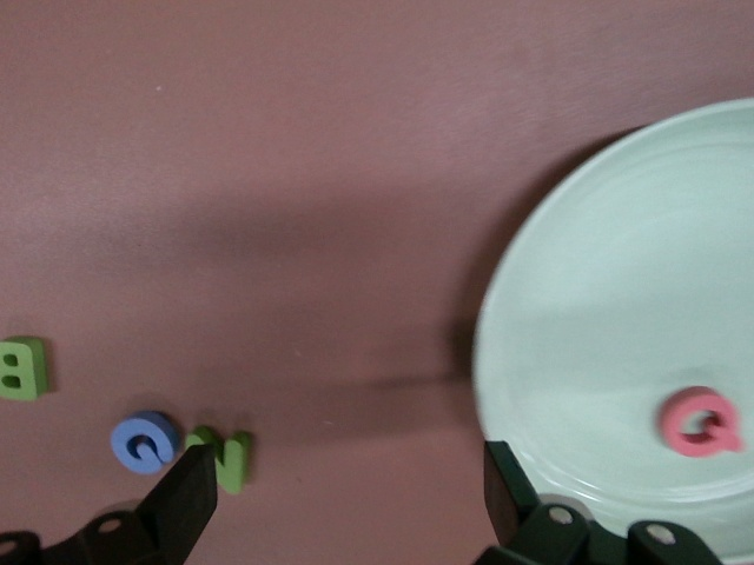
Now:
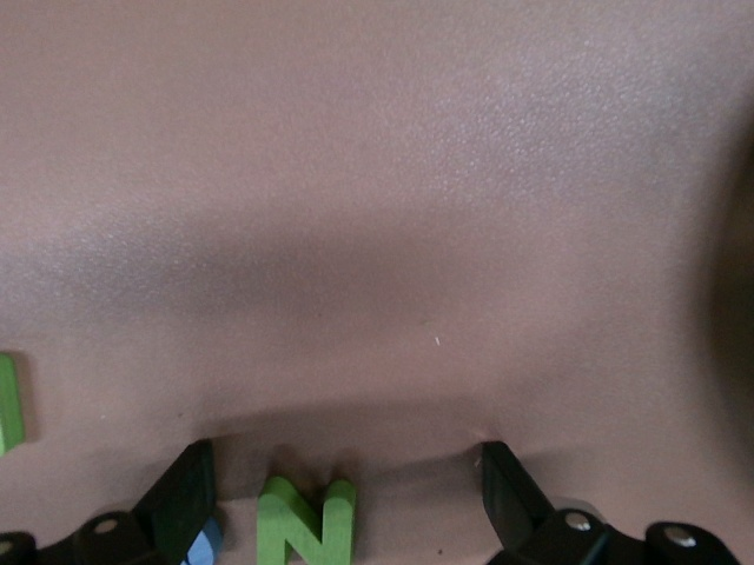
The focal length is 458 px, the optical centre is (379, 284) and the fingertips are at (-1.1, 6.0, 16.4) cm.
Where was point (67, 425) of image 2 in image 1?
[77, 380]
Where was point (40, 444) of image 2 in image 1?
[59, 393]
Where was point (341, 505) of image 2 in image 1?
[237, 445]
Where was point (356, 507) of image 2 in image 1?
[249, 447]
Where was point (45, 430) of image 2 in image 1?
[62, 384]
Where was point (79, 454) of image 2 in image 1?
[85, 399]
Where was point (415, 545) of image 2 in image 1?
[285, 474]
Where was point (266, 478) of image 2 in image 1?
[195, 426]
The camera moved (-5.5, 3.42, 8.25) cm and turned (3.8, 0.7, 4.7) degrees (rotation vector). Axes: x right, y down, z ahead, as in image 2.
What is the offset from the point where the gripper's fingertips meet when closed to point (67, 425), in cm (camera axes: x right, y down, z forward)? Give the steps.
Same point in image 1: (77, 380)
Lens distortion: small, but there's too little parallax to triangulate reliably
Depth by eye: about 14.4 cm
Right of the camera: about -10.0 cm
Down from the camera: about 4.5 cm
Offset = (right, down, depth) - fingertips = (-10.0, 4.5, 14.4) - (-1.1, 6.0, 16.4) = (-8.9, -1.5, -2.0) cm
Would the fingertips close on that exact spot? no
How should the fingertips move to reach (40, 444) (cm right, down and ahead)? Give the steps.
Same point in image 1: (59, 393)
Lens distortion: small, but there's too little parallax to triangulate reliably
Depth by eye: about 14.5 cm
Right of the camera: about -10.9 cm
Down from the camera: about 5.1 cm
Offset = (right, down, depth) - fingertips = (-10.9, 5.1, 14.5) - (-1.1, 6.0, 16.4) = (-9.8, -0.9, -1.9) cm
Would the fingertips close on that exact spot? no
